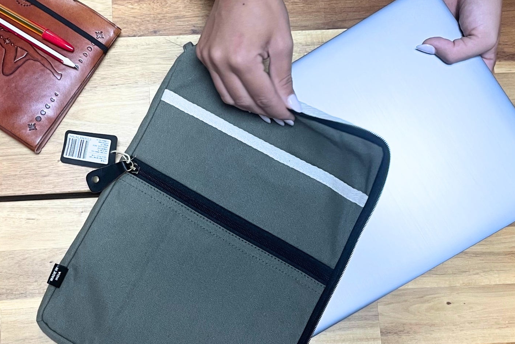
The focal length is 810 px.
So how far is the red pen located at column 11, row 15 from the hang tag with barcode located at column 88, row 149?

16.4 cm

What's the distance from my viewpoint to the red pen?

84.9 cm

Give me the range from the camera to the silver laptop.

74.5 cm

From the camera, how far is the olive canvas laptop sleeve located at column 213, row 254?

74.9 cm

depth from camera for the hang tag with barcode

84.5 cm

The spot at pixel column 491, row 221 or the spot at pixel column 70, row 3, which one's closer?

The spot at pixel column 491, row 221

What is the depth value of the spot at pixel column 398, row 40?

76.0 cm

